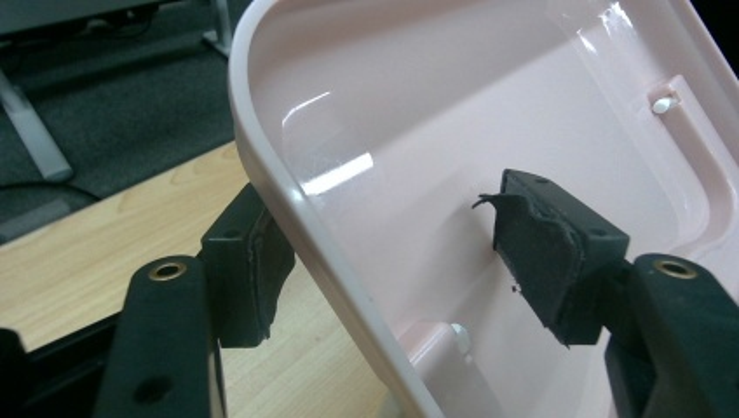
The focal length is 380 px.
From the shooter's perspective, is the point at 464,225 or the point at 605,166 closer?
the point at 464,225

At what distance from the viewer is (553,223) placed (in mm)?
86

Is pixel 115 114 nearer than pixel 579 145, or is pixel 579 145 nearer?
pixel 579 145

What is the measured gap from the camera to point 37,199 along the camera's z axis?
105.0cm

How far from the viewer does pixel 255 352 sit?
22.2 cm

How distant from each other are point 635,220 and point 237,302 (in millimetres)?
191

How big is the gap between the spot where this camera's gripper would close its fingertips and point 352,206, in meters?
0.011

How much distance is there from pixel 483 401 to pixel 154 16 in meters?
2.126

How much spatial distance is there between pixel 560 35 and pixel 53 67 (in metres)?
1.832

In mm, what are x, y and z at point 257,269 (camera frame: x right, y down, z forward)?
(-23, 12, 79)

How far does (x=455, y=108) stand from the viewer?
0.480 ft

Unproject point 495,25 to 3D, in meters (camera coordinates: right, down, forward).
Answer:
(0.057, -0.083, 0.169)

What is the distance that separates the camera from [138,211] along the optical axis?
0.276 meters

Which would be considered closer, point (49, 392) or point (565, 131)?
point (49, 392)

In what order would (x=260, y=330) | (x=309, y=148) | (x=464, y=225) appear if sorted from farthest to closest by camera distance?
1. (x=464, y=225)
2. (x=309, y=148)
3. (x=260, y=330)

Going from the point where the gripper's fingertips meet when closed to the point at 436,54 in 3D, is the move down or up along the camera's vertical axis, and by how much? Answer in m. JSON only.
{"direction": "up", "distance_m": 0.055}

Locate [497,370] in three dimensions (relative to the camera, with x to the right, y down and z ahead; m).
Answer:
(0.042, 0.053, 0.123)

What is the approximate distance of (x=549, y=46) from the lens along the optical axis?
0.184 meters

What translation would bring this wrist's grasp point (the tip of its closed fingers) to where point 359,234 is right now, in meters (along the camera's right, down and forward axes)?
(-0.007, 0.012, 0.001)

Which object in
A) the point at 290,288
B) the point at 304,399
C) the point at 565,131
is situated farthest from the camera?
the point at 290,288

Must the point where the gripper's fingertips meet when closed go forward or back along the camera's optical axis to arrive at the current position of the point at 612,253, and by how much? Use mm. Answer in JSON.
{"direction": "back", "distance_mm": 32}

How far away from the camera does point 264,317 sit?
8.2cm

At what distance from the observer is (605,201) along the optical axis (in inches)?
7.03

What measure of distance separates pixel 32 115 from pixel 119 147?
276mm

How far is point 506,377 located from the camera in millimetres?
124

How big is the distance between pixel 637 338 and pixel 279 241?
7.5 cm

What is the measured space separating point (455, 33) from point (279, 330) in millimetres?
189
